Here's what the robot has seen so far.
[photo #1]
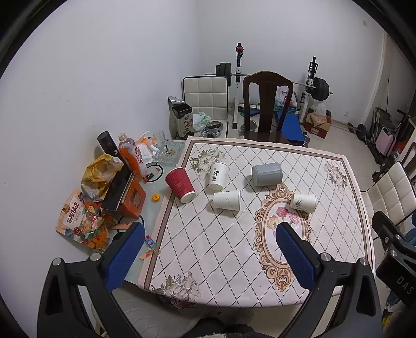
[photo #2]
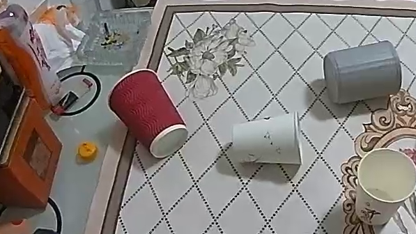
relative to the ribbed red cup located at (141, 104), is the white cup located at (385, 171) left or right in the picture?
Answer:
right
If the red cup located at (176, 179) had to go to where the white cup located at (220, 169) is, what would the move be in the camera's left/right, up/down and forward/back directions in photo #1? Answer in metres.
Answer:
right: 0.153 / up: 0.034 / forward: 0.029
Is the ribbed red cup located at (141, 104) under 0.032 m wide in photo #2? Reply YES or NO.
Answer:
NO
